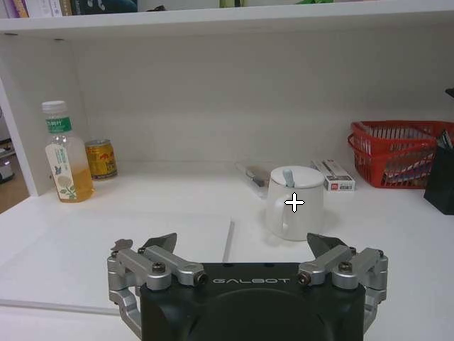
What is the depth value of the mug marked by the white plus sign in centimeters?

Approximately 42 cm.

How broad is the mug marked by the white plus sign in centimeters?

Approximately 9 cm.

